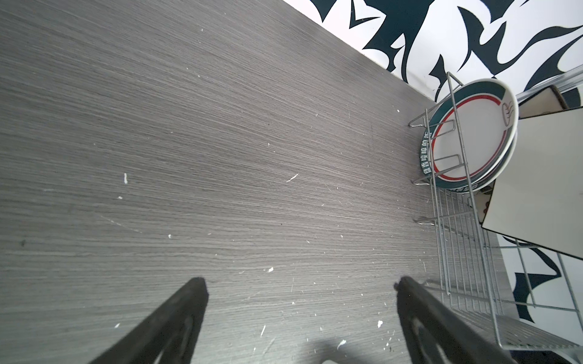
Input: Estimate the camera's range to pixel (512, 299). Reply in plain English.
Output: 52.8 centimeters from the camera.
Input: Checking: how far is pixel (260, 211) from my camera right now? Reply in plain English.
Output: 25.9 centimeters or so.
Input: Camera distance of pixel (368, 43)? Reply in plain English.
Output: Close to 50.7 centimeters.
Input: Distance from camera to pixel (455, 38) minus distance to pixel (117, 20): what is it? Reply in plain English.
Output: Approximately 26.2 centimeters.
Input: distance camera pixel (152, 160)
Reply in plain English.
Output: About 21.3 centimeters.
